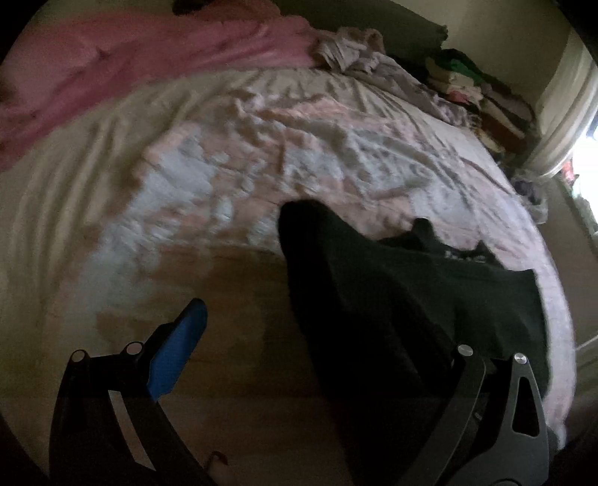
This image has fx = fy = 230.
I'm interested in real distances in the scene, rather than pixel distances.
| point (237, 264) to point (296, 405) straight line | 10 centimeters |
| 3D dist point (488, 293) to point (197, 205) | 31 centimeters |
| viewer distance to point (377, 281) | 12 centimeters |
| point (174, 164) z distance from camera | 21 centimeters |
